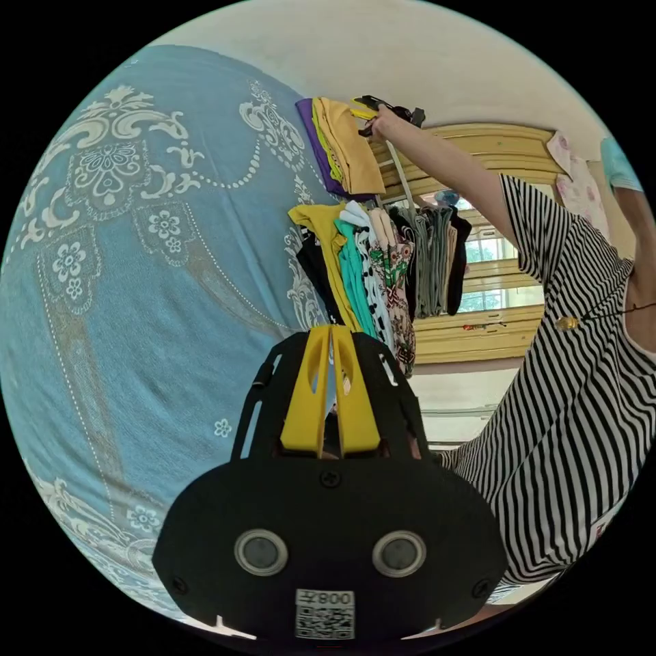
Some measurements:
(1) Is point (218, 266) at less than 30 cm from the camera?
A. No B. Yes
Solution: B. Yes
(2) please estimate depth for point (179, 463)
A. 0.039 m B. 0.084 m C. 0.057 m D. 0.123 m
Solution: D. 0.123 m
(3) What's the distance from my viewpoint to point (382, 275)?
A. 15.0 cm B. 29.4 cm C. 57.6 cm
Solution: B. 29.4 cm
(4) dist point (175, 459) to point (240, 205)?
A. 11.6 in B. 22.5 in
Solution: A. 11.6 in
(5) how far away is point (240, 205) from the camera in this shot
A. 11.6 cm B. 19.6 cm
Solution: B. 19.6 cm
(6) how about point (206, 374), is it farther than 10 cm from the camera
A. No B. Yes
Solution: B. Yes
